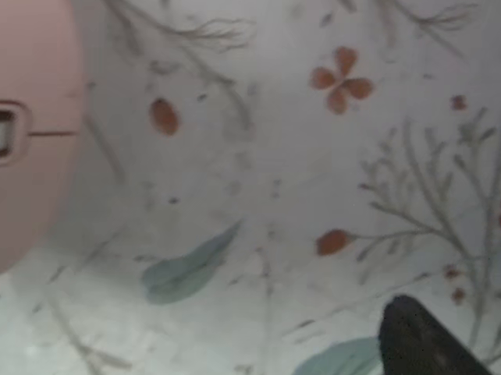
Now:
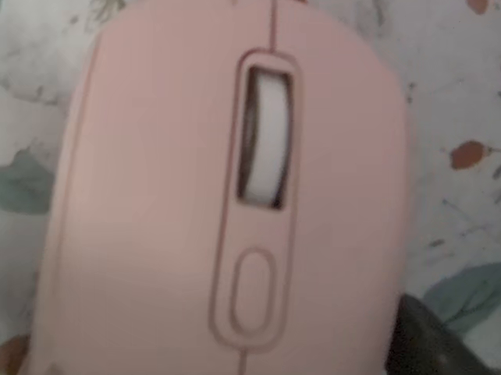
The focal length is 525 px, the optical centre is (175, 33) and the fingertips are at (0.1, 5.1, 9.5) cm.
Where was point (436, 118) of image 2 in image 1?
[301, 211]
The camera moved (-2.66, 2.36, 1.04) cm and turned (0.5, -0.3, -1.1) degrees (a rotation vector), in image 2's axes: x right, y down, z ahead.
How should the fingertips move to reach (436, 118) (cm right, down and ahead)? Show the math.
In image 1: (301, 211)
Lens distortion: small
Corrected for the turn = (301, 211) rotated by (-0.5, 0.3, 1.1) degrees = (301, 219)
Shift in x = 301 - 436 = -135 px
Pixels from centre = 301 - 175 = 126 px
Depth = (focal length * move right - pixels from centre * move ahead) / shift = (525 * (-2.66) - 126 * 1.04) / (-135) = (-1396.5 - 131.04) / (-135) = -1527.54 / (-135) = 11.3 cm
Right of the camera = (x - centre x) * depth / focal length = (436 - 175) * 11.3 / 525 = 5.6 cm
Down from the camera = (y - centre y) * depth / focal length = (118 - 33) * 11.3 / 525 = 1.8 cm
From the fingertips = (right, down, depth) - fingertips = (5.6, 1.8, 11.3) - (0.1, 5.1, 9.5) = (5.5, -3.3, 1.8) cm
Is that point where the fingertips would close? no
